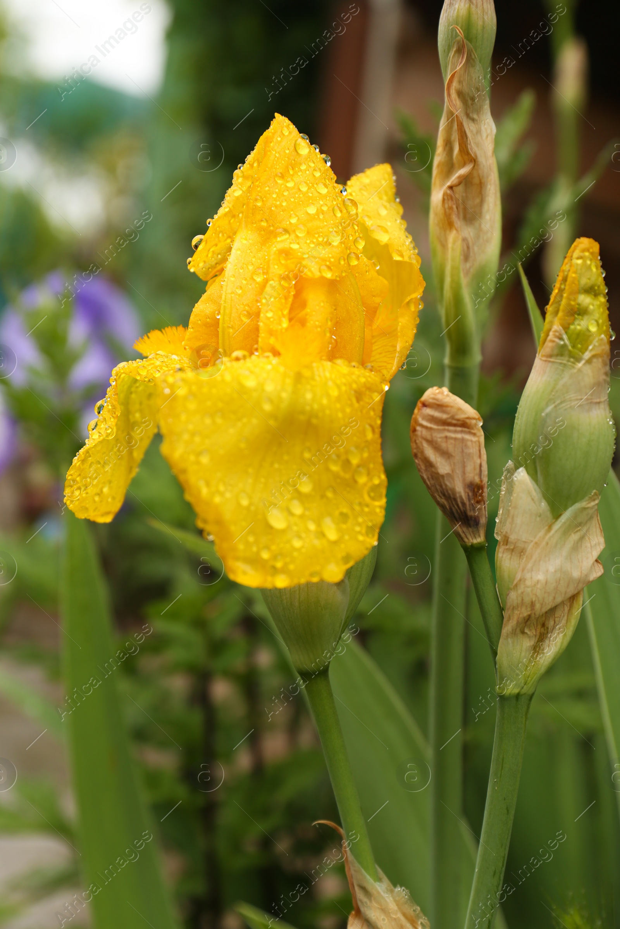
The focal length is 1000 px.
**Question:** width of the upright yellow petal at (x=277, y=240)? Answer in a sentence.
**Answer:** The breadth of the upright yellow petal at (x=277, y=240) is about 1.3 inches.

**Question:** width of the green flower bud at (x=465, y=184)? Answer in a sentence.
**Answer:** The breadth of the green flower bud at (x=465, y=184) is about 0.6 inches.

**Question:** width of the drooping yellow petal at (x=281, y=465)? Answer in a sentence.
**Answer:** The breadth of the drooping yellow petal at (x=281, y=465) is about 1.8 inches.

**Question:** Which is the closer of the two, the green flower bud at (x=465, y=184) or the drooping yellow petal at (x=281, y=465)? Answer in a sentence.
**Answer:** Between the green flower bud at (x=465, y=184) and the drooping yellow petal at (x=281, y=465), the lens is nearest to the drooping yellow petal.

**Question:** What's the range from the camera to the unopened iris bud at (x=570, y=388)? Answer in a sentence.
**Answer:** Seen from the camera, the unopened iris bud at (x=570, y=388) lies at a depth of 8.2 inches.

**Question:** I wonder which is bigger, the green flower bud at (x=465, y=184) or the unopened iris bud at (x=570, y=388). Answer in a sentence.
**Answer:** Judging true size, the larger of the green flower bud at (x=465, y=184) and the unopened iris bud at (x=570, y=388) is the green flower bud.

**Question:** What's the 3D distance the green flower bud at (x=465, y=184) to the drooping yellow petal at (x=281, y=465)? Answer in a sentence.
**Answer:** The drooping yellow petal at (x=281, y=465) lies at a distance from the green flower bud at (x=465, y=184) of about 3.9 inches.

**Question:** The upright yellow petal at (x=277, y=240) is how far from the camera? Answer in a sentence.
**Answer:** As far as I can tell, the upright yellow petal at (x=277, y=240) is 8.9 inches from the camera.

